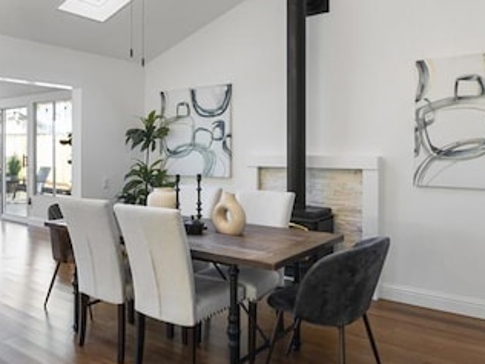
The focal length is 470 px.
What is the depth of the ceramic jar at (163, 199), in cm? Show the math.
Endpoints: (146, 198), (177, 198)
Physical size ~ 20.0 cm
Apparent size = 177 - 146 = 31 px
Distance from the camera = focal length * physical size / apparent size = 470 * 20.0 / 31 = 303.2 cm
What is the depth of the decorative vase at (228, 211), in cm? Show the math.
Endpoints: (228, 192), (228, 235)
Physical size ~ 27.5 cm
Apparent size = 235 - 192 = 43 px
Distance from the camera = focal length * physical size / apparent size = 470 * 27.5 / 43 = 300.6 cm
